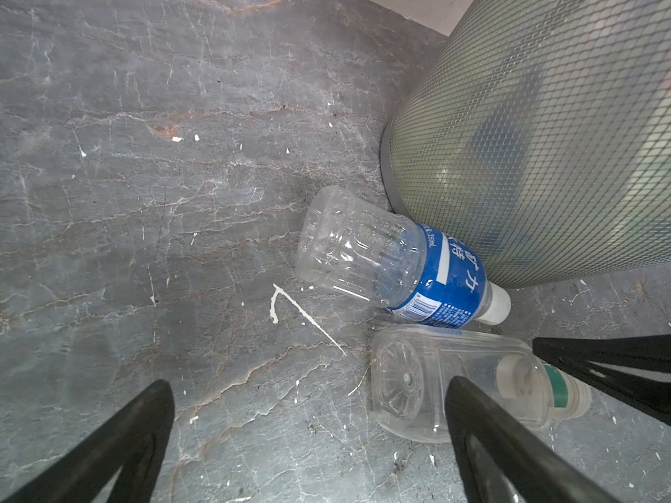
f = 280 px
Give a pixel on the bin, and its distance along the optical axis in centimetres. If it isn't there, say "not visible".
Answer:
(562, 143), 16.4 cm
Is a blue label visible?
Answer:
yes
